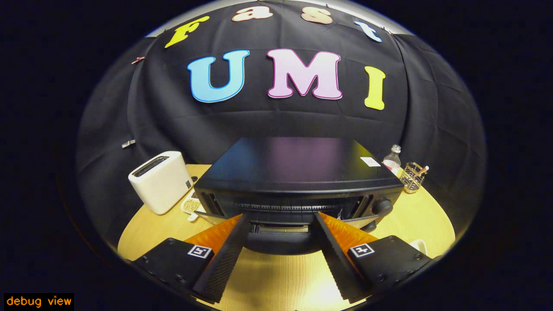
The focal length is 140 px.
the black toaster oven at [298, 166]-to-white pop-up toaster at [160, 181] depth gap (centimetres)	6.5
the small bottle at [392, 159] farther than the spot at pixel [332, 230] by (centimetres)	24.1
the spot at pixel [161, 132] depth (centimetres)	56.4
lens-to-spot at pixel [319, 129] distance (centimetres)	65.2
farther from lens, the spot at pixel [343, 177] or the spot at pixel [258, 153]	spot at pixel [258, 153]
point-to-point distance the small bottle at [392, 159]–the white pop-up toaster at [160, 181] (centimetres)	69.9
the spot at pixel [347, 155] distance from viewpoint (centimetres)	25.8
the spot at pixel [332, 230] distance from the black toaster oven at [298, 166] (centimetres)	13.5
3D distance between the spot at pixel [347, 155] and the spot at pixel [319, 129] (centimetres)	42.9
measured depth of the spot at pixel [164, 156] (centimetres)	35.5
